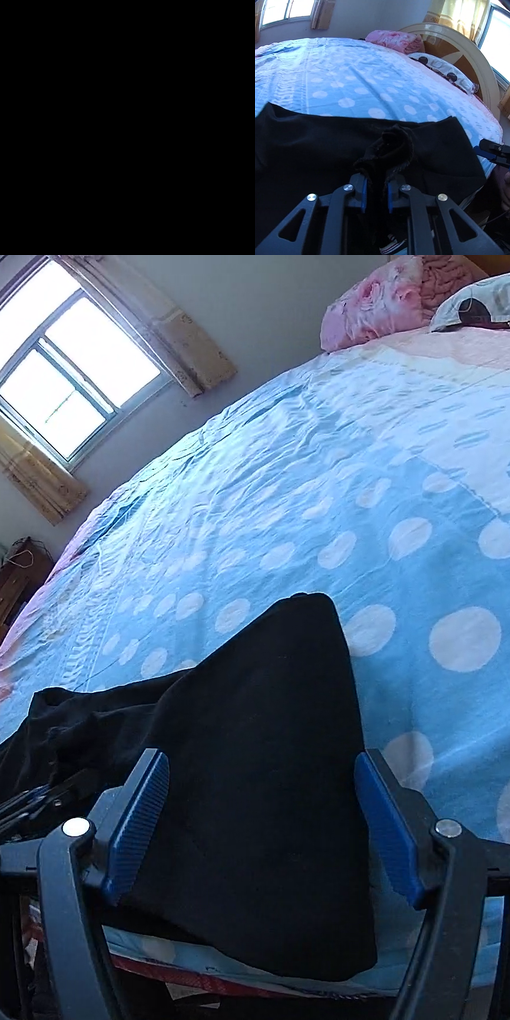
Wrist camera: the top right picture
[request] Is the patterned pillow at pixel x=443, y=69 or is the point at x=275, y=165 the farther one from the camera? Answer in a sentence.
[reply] Of the patterned pillow at pixel x=443, y=69 and the point at x=275, y=165, the more distant from the viewpoint is the patterned pillow at pixel x=443, y=69.
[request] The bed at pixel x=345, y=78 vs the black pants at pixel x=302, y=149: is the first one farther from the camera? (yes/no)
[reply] Yes.
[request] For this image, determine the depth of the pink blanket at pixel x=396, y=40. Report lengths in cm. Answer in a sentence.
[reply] Judging by eye, the pink blanket at pixel x=396, y=40 is 96.3cm from the camera.
